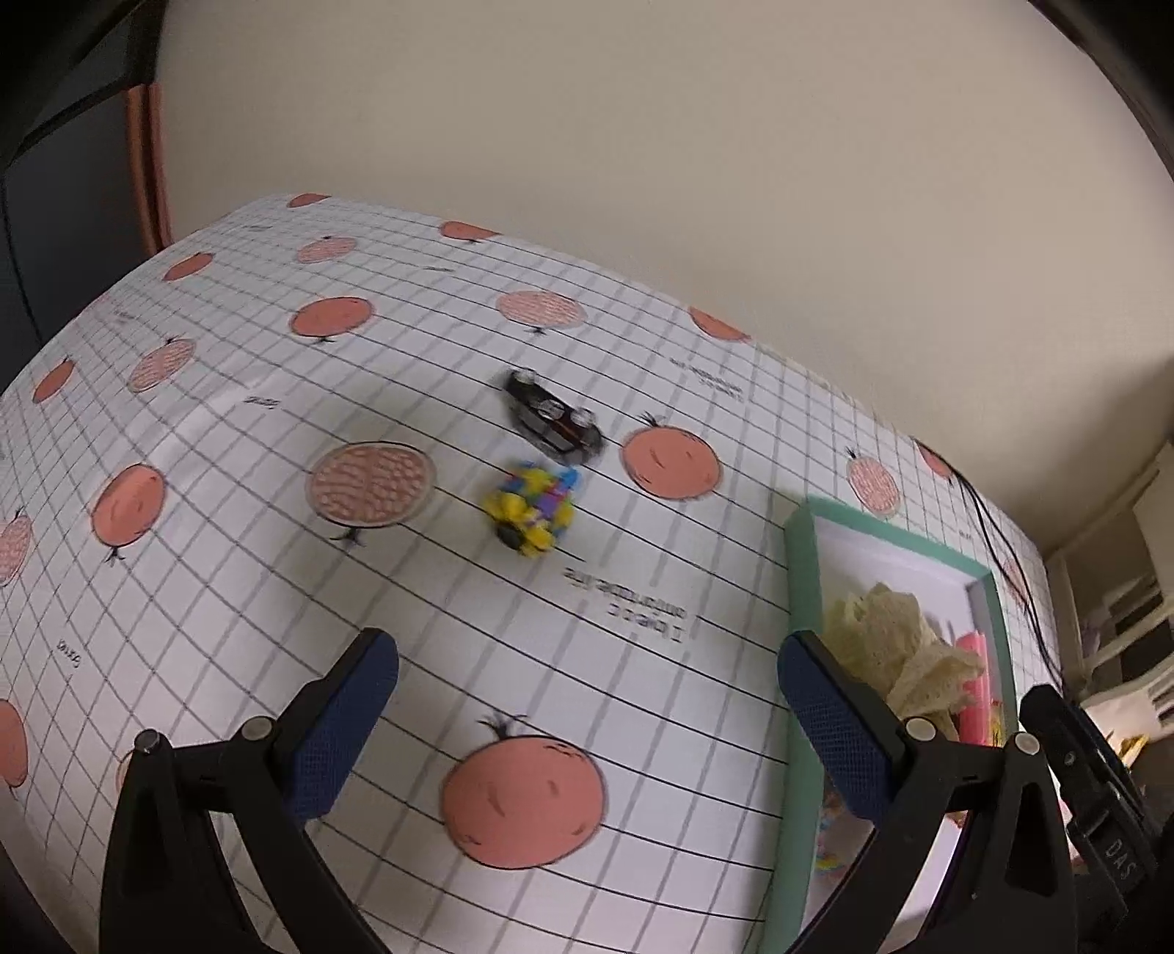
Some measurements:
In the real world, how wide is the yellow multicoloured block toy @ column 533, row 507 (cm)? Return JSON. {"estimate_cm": 4.2}
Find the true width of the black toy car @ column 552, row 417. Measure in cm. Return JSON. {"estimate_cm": 3.0}
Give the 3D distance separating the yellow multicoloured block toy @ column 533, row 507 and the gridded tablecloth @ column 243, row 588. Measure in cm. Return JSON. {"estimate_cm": 15.7}
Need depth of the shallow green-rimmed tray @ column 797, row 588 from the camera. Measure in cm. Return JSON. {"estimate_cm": 24.2}
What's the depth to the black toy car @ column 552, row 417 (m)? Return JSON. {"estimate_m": 0.248}
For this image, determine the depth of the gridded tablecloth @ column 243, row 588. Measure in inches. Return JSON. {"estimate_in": 7.0}
